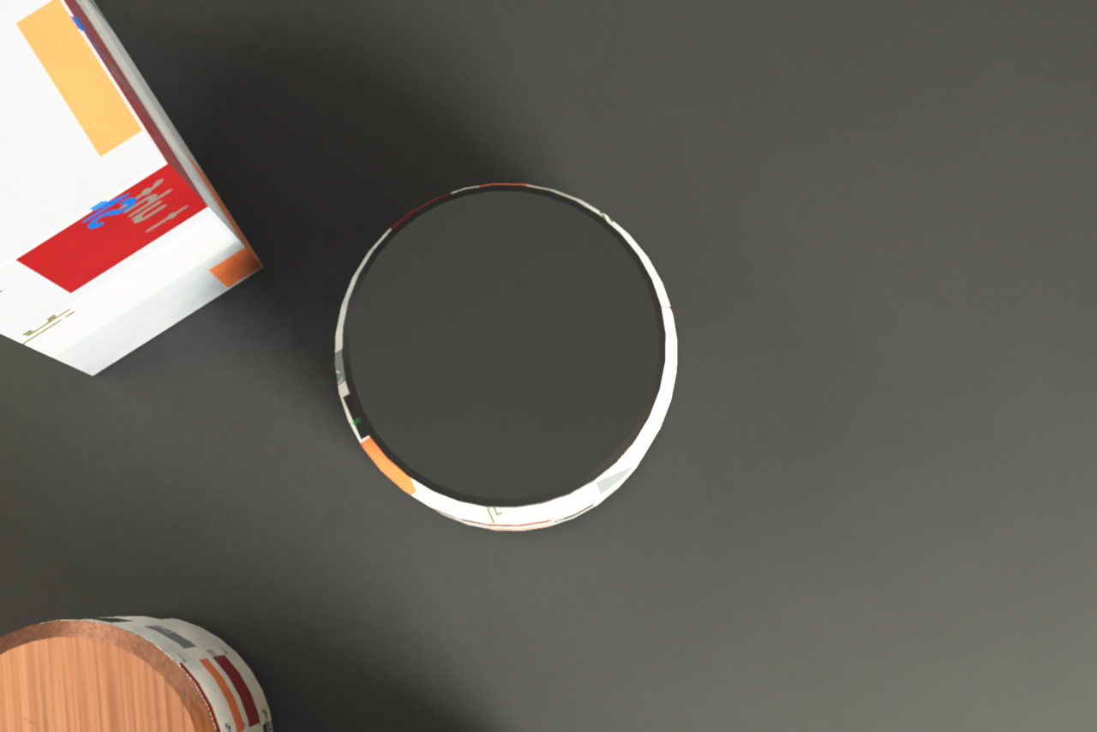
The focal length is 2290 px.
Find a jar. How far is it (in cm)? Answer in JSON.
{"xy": [506, 355], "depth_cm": 57.4}
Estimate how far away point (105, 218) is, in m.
0.52
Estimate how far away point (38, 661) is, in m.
0.55
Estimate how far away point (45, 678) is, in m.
0.55
